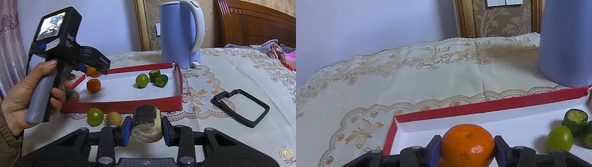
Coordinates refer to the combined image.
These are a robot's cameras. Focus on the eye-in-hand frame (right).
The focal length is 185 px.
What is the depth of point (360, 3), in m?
0.688
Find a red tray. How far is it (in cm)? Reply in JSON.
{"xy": [486, 107], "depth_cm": 25.8}
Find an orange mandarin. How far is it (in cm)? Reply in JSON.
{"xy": [468, 146], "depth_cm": 12.6}
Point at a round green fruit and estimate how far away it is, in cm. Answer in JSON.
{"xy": [559, 138], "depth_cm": 19.3}
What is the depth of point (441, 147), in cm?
13.3
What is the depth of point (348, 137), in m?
0.274
